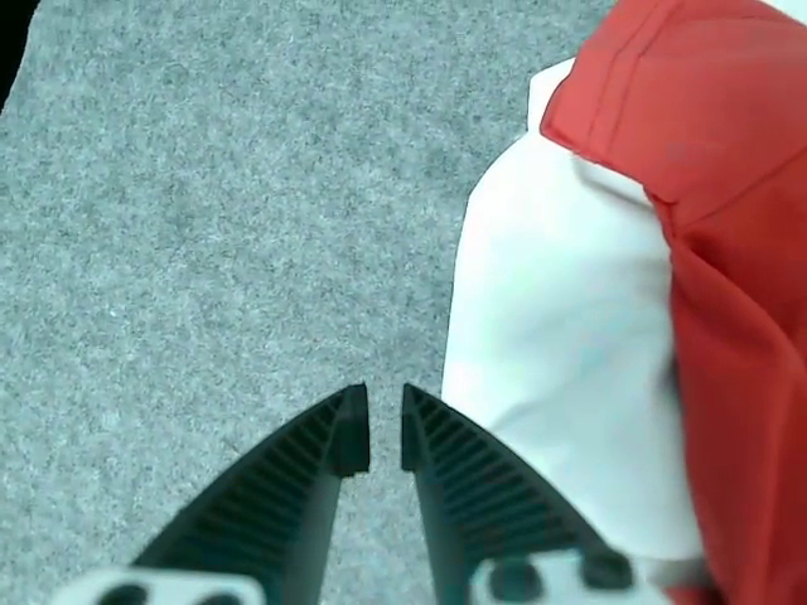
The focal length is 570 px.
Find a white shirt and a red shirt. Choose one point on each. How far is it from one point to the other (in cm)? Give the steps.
White shirt: pixel (568, 380), depth ≈ 15.8 cm
Red shirt: pixel (706, 151), depth ≈ 14.3 cm
Difference in the image plane ≈ 6.6 cm
Depth difference = 15.8 - 14.3 = 1.5 cm
Distance = sqrt(difference in the image plane^2 + depth difference^2) = sqrt(6.6^2 + 1.5^2) = 6.8 cm
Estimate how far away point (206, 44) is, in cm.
23.3
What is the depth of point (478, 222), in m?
0.179
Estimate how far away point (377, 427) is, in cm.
22.4
